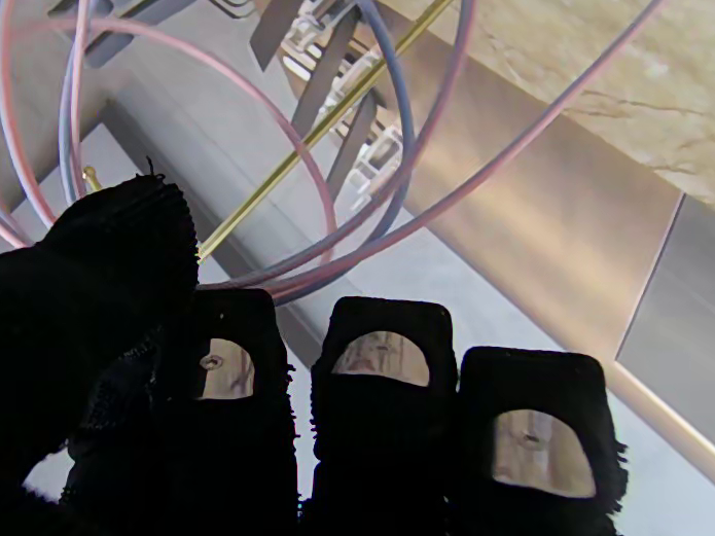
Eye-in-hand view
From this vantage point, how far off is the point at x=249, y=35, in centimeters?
68
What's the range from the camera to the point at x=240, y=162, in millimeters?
637
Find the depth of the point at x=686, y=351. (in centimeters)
46
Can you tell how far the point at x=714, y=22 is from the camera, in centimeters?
30
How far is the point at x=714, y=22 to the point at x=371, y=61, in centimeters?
35
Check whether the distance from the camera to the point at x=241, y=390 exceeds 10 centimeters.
no
